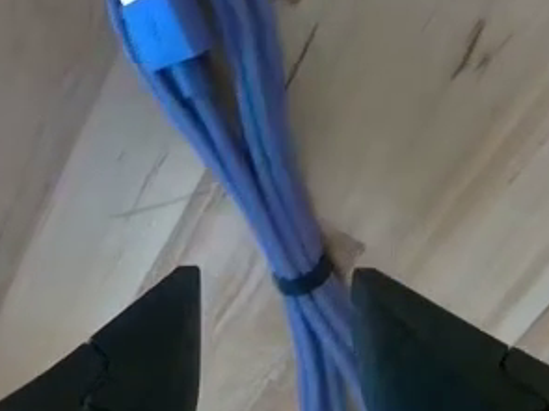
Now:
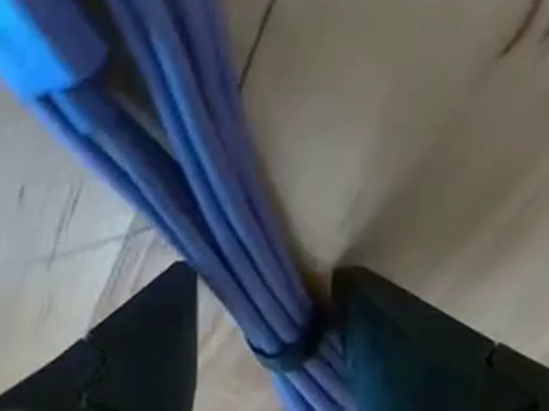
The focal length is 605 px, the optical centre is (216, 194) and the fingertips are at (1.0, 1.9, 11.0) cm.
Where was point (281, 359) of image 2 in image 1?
[296, 285]
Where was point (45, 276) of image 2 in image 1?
[123, 227]
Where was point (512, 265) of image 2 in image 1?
[464, 231]
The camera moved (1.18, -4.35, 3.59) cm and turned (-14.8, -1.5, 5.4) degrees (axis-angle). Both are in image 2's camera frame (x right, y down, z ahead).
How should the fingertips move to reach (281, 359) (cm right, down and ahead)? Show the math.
In image 1: (296, 285)
Lens distortion: small
With the camera's turn undone = (296, 285) rotated by (14.8, 1.5, -5.4) degrees = (313, 119)
Disparity in y = 119 - 359 = -240 px
Pixels from centre = 119 - 194 = -75 px
Depth = (focal length * move down - pixels from centre * move ahead) / disparity = (605 * (-4.35) - (-75) * 3.59) / (-240) = (-2631.75 - (-269.25)) / (-240) = -2362.5 / (-240) = 9.8 cm
Right of the camera = (x - centre x) * depth / focal length = (281 - 216) * 9.8 / 605 = 1.1 cm
Down from the camera = (y - centre y) * depth / focal length = (359 - 194) * 9.8 / 605 = 2.7 cm
From the fingertips = (right, down, depth) - fingertips = (1.1, 2.7, 9.8) - (1.0, 1.9, 11.0) = (0.1, 0.8, -1.2) cm
Between the fingers? yes
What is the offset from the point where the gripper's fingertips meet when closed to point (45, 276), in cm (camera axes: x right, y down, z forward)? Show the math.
In image 1: (123, 227)
Lens distortion: small
With the camera's turn undone = (123, 227) rotated by (14.8, 1.5, -5.4) degrees = (134, 77)
Disparity in y = 77 - 276 = -199 px
Pixels from centre = 77 - 194 = -117 px
Depth = (focal length * move down - pixels from centre * move ahead) / disparity = (605 * (-4.35) - (-117) * 3.59) / (-199) = (-2631.75 - (-420.03)) / (-199) = -2211.72 / (-199) = 11.1 cm
Right of the camera = (x - centre x) * depth / focal length = (45 - 216) * 11.1 / 605 = -3.1 cm
Down from the camera = (y - centre y) * depth / focal length = (276 - 194) * 11.1 / 605 = 1.5 cm
From the fingertips = (right, down, depth) - fingertips = (-3.1, 1.5, 11.1) - (1.0, 1.9, 11.0) = (-4.1, -0.4, 0.1) cm
Between the fingers? maybe
